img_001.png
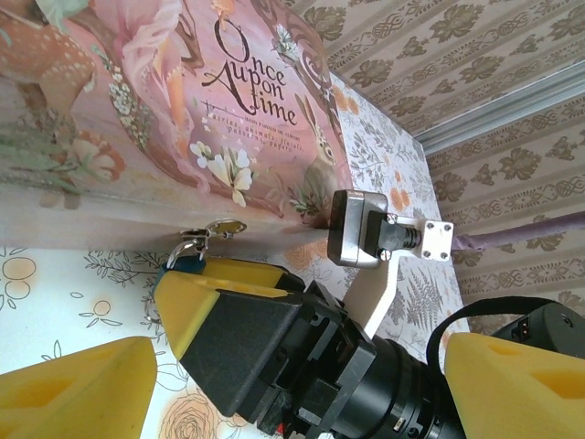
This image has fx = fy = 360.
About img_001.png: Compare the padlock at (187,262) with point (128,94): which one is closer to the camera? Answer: point (128,94)
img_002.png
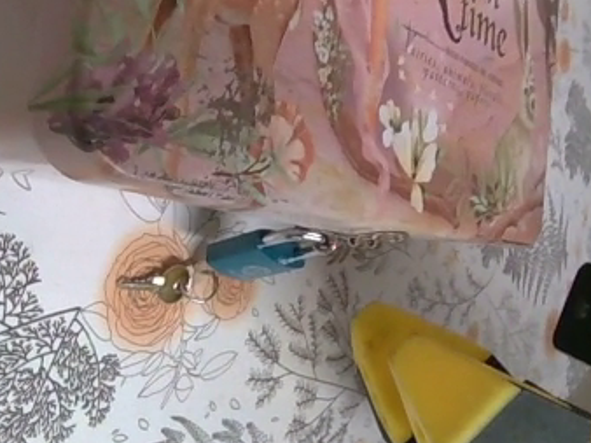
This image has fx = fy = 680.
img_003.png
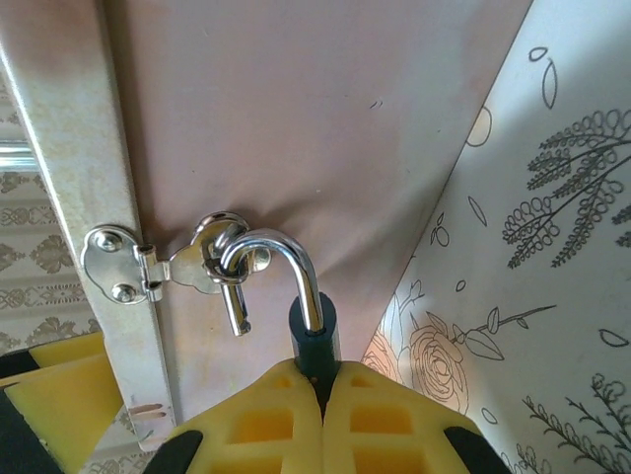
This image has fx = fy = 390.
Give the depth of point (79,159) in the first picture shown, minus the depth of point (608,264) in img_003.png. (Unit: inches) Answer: 2.5 inches
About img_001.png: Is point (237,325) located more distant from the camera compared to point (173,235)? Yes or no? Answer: no
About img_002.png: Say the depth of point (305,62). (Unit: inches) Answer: about 6.1 inches
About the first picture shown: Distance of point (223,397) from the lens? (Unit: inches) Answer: about 6.1 inches
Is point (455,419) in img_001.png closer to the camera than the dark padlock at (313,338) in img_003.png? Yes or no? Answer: no
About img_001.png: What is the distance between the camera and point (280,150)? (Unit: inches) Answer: about 8.3 inches
